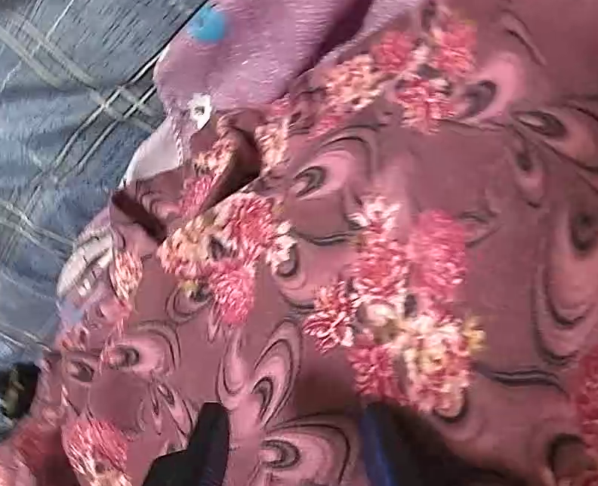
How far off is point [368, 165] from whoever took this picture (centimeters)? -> It's about 13.6 cm away.
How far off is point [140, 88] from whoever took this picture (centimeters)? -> It's about 25.8 cm away.
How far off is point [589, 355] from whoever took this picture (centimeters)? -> It's about 7.5 cm away.
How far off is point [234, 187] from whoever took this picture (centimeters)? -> It's about 19.8 cm away.
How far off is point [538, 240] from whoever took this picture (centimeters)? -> It's about 8.7 cm away.
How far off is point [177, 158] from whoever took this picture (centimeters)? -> It's about 25.8 cm away.
